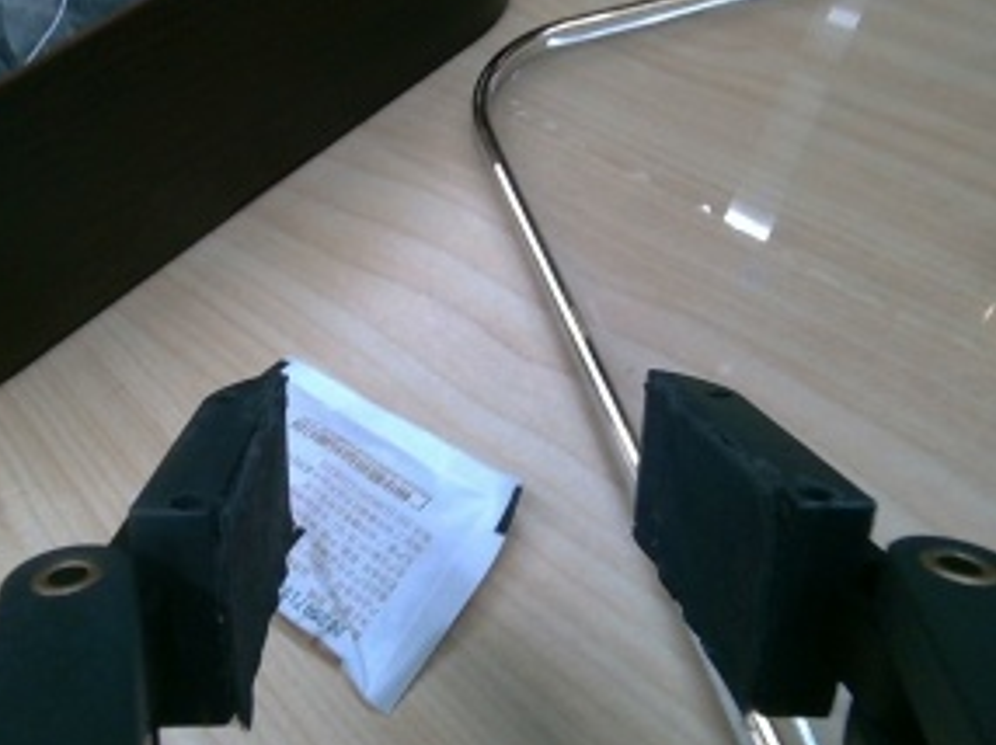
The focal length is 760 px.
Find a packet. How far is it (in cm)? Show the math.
Position in the image: (405, 523)
Edge pixels: (300, 627), (411, 426)
Size in pixels = sqrt((411 - 300)^2 + (627 - 426)^2) = 230 px
Physical size ≈ 4.7 cm
Depth = focal length * physical size / size in pixels = 760 * 4.7 / 230 = 15.5 cm
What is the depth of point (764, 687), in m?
0.073
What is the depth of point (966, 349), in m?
0.161
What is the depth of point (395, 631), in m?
0.140
